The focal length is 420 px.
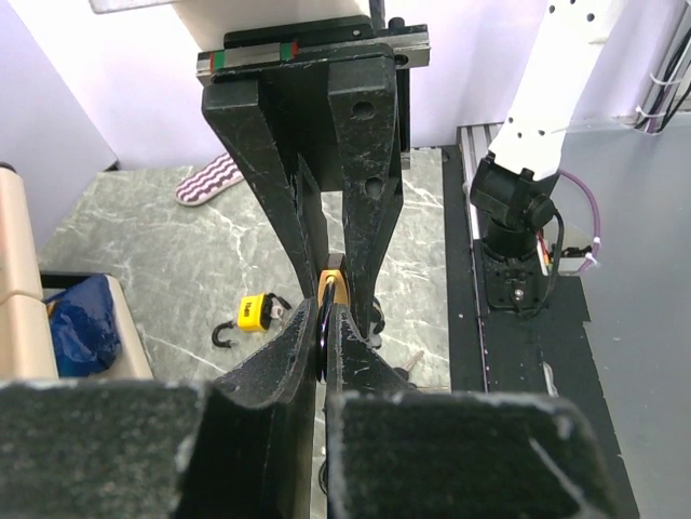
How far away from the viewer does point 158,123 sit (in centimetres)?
82.7

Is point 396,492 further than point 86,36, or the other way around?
point 86,36

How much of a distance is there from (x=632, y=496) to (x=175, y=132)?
0.89 meters

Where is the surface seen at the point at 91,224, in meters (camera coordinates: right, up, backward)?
(-0.465, 0.070, -0.771)

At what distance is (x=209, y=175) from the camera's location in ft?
2.55

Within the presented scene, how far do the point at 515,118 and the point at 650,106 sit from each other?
1.297 ft

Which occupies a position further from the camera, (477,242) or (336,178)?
(477,242)

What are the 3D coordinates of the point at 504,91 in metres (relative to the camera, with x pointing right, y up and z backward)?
(0.269, 0.286, -0.704)

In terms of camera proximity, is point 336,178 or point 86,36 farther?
point 86,36

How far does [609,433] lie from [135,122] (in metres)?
0.91

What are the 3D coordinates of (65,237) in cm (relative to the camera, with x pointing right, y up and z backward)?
(-50.7, 4.5, -76.1)

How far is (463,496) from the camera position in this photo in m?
0.03

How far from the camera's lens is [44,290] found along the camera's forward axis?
0.60 m

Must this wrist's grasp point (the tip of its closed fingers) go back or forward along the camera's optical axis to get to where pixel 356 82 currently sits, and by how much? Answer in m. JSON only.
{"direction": "back", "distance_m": 0.022}

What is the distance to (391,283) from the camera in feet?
1.88

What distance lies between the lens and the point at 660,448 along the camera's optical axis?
15.57 inches

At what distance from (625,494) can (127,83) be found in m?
0.93

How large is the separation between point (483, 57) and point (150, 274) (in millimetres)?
627

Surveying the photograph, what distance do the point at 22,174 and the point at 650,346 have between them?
0.96 m

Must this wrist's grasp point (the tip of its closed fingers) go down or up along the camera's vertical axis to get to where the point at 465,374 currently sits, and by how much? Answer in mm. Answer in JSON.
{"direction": "down", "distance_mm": 110}

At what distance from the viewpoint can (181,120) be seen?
0.82 m

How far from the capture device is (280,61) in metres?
0.13

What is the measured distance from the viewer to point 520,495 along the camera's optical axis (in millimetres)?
29

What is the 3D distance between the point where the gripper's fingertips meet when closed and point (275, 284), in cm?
46.7

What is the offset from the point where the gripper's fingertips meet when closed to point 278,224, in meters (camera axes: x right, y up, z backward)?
(-0.021, 0.033, -0.024)

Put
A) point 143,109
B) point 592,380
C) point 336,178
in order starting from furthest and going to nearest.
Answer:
point 143,109 → point 592,380 → point 336,178

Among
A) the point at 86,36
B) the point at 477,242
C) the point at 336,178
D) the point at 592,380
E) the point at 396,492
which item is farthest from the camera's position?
the point at 86,36
